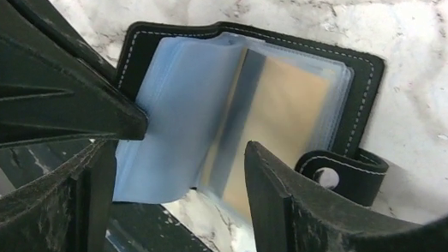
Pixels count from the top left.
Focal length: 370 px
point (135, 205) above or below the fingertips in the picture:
below
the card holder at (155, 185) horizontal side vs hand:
left
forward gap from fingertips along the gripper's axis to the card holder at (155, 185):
0.3 in
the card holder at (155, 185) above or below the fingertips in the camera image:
below
